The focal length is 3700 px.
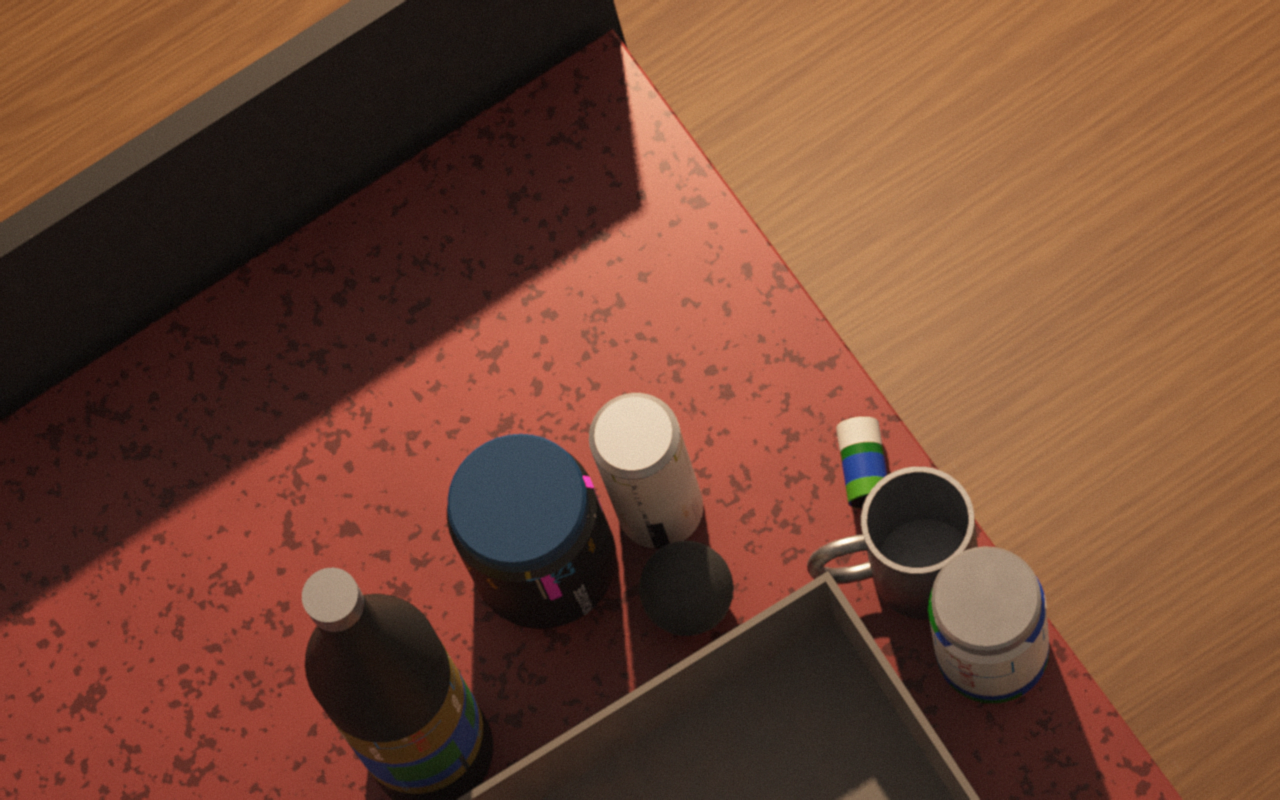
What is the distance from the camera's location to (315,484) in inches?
90.20

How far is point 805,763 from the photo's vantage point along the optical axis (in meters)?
2.185

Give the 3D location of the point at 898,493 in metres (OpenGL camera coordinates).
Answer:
(0.152, -0.055, -2.177)

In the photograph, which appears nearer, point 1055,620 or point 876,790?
point 876,790

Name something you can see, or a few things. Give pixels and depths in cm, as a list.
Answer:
- battery (861, 457): 222.5 cm
- mug (905, 538): 222.6 cm

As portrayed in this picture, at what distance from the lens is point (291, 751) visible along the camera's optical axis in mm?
2231

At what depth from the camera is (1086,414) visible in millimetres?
3000

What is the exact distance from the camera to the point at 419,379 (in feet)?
7.571

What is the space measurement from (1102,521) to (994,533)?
0.087 meters

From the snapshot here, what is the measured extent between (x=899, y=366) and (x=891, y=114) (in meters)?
0.229

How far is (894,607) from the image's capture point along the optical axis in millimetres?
2208

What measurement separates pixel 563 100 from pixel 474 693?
0.396 meters

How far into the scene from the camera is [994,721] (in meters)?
2.183

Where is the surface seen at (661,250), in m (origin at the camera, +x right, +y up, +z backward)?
(0.013, 0.094, -2.318)

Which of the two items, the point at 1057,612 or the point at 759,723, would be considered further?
the point at 1057,612

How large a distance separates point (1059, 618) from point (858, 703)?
0.775m

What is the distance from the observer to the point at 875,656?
2129 millimetres

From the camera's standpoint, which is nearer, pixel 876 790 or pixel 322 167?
pixel 876 790
